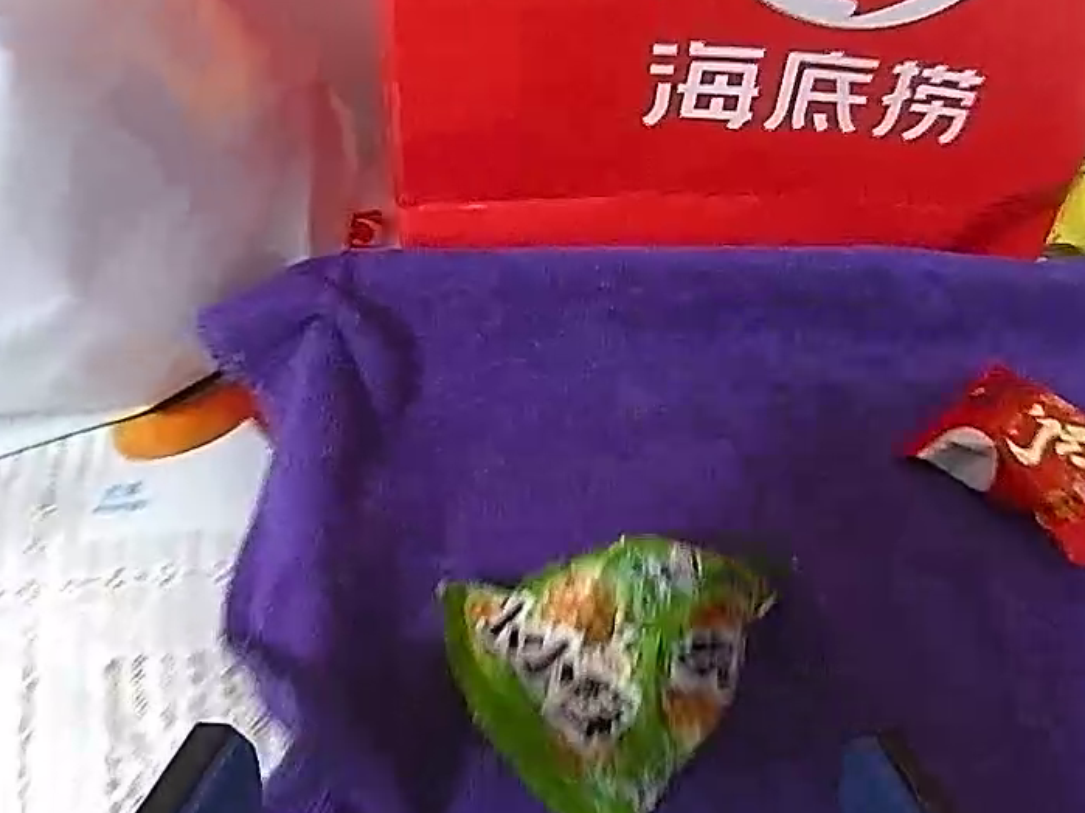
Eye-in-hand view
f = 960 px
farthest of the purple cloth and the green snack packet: The purple cloth.
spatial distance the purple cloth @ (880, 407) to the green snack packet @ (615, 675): 5.4 inches.
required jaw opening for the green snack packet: 2.3 inches.
